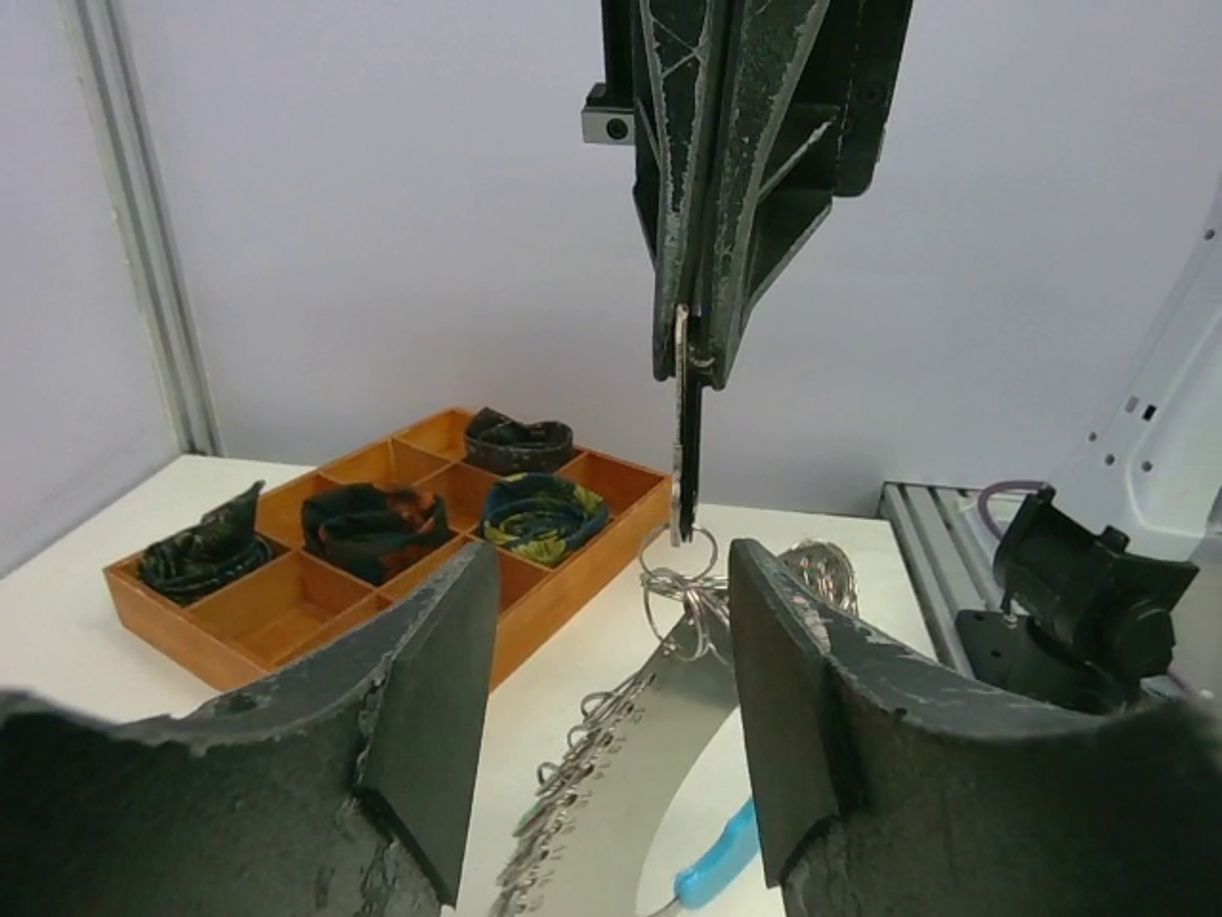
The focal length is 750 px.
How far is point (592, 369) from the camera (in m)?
0.731
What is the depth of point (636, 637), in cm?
53.5
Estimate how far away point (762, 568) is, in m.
0.122
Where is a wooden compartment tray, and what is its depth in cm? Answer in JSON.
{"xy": [291, 606], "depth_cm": 53.2}
